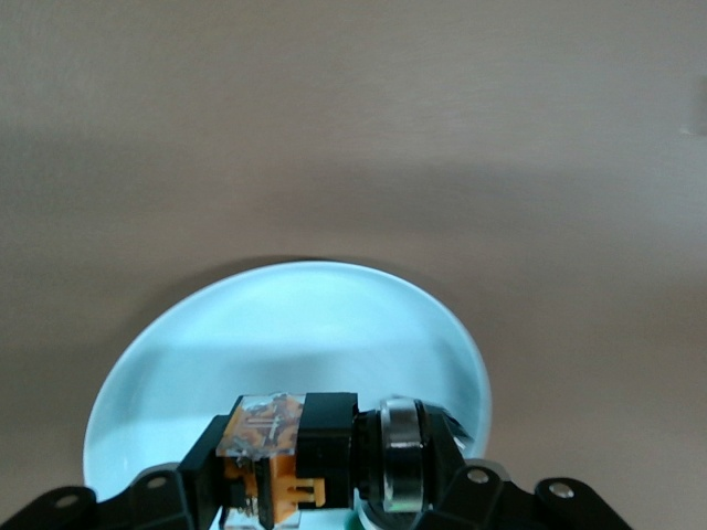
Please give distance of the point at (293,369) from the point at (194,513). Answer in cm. 9.0 cm
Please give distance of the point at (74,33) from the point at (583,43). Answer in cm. 20.9 cm
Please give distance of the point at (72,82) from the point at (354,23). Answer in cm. 10.7 cm
